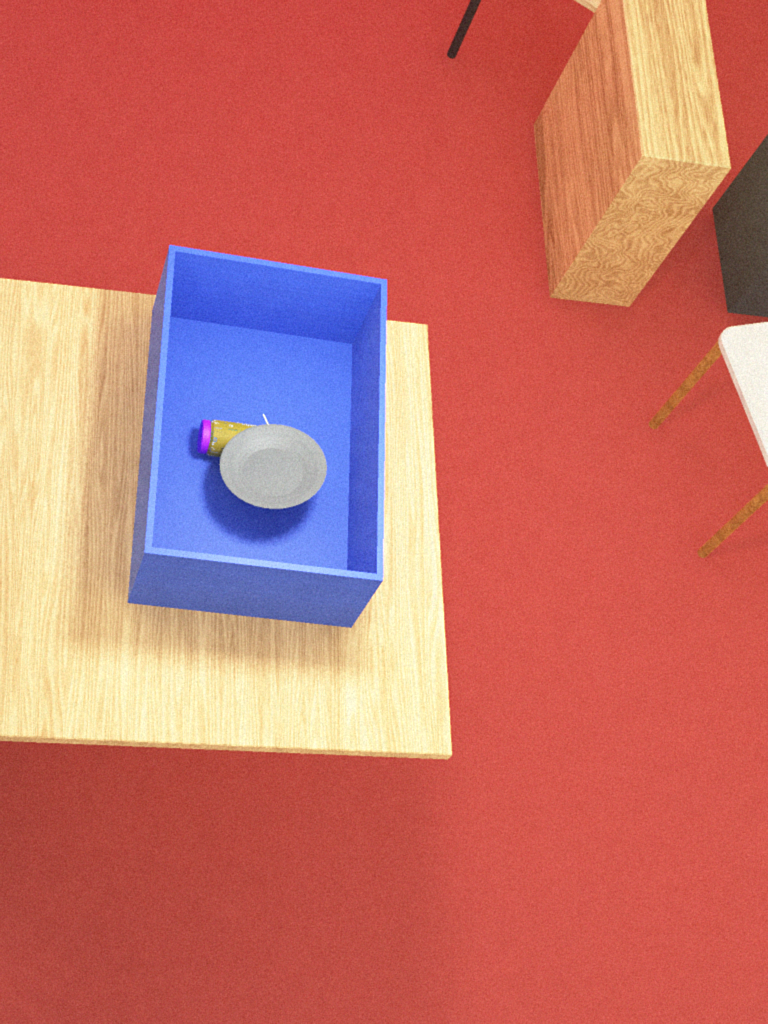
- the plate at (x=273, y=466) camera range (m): 3.01
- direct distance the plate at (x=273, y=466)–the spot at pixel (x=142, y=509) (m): 0.28
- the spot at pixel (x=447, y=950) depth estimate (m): 3.73
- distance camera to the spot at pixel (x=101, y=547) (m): 2.94
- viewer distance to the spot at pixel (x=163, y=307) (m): 2.94
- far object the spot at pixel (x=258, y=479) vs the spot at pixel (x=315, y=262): spot at pixel (x=315, y=262)
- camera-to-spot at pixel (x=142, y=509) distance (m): 2.85
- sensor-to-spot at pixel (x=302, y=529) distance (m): 3.05
